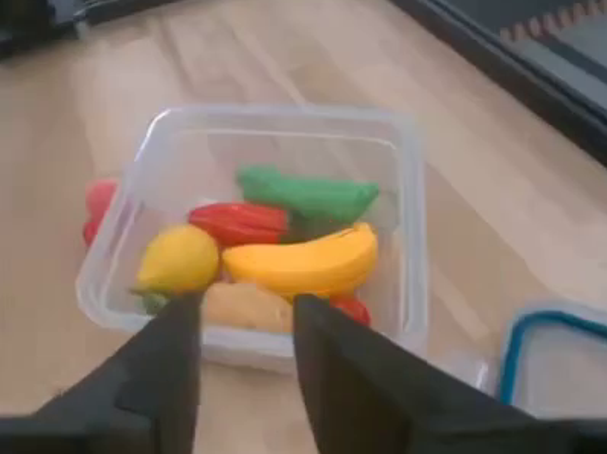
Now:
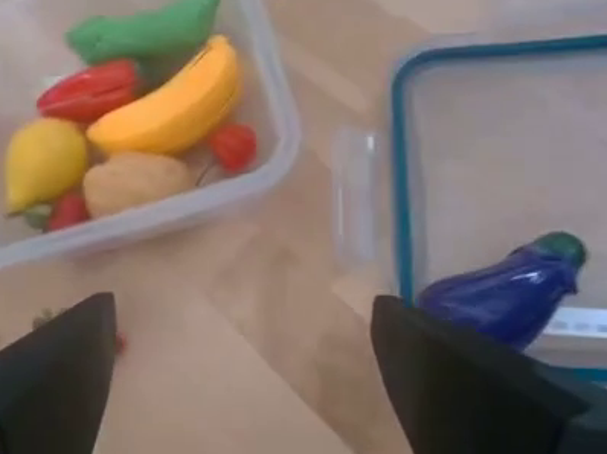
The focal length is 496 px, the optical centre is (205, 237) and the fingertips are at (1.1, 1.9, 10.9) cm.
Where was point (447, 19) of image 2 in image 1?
[582, 291]
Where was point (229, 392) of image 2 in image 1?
out of view
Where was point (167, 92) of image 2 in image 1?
[305, 248]
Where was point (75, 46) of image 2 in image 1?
[241, 183]
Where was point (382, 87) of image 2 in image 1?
[502, 326]
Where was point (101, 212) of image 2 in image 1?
[210, 321]
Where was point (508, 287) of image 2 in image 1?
out of view
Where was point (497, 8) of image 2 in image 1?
out of view
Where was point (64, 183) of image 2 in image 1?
[188, 285]
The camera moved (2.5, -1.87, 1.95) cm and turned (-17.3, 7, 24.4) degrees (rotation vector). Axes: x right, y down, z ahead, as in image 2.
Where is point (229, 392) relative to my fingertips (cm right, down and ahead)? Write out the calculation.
In image 1: out of view, so can't triangulate
Estimated depth ≈ 24.4 cm
Right of the camera = (x - centre x) × depth / focal length = (229 - 205) × 24.4 / 496 = 1.2 cm
Down from the camera = (y - centre y) × depth / focal length = (392 - 237) × 24.4 / 496 = 7.6 cm
From the fingertips = (right, down, depth) - fingertips = (1.2, 7.6, 24.4) - (1.1, 1.9, 10.9) = (0.1, 5.7, 13.5) cm
Between the fingers? no
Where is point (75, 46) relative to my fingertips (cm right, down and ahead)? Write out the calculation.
In image 1: (241, 183)
Lens distortion: small
With the camera's turn undone = (241, 183) rotated by (17.3, -7, -24.4) degrees = (121, 28)
Disparity in x = 121 - 75 = 46 px
Pixels from centre = 121 - 205 = -84 px
Depth = (focal length × move right - pixels from centre × move ahead) / disparity = (496 × 2.5 - (-84) × 1.95) / 46 = (1240 - (-163.8)) / 46 = 1403.8 / 46 = 30.5 cm
Right of the camera = (x - centre x) × depth / focal length = (75 - 205) × 30.5 / 496 = -8.0 cm
Down from the camera = (y - centre y) × depth / focal length = (46 - 237) × 30.5 / 496 = -11.7 cm
From the fingertips = (right, down, depth) - fingertips = (-8.0, -11.7, 30.5) - (1.1, 1.9, 10.9) = (-9.1, -13.6, 19.6) cm
Between the fingers? no
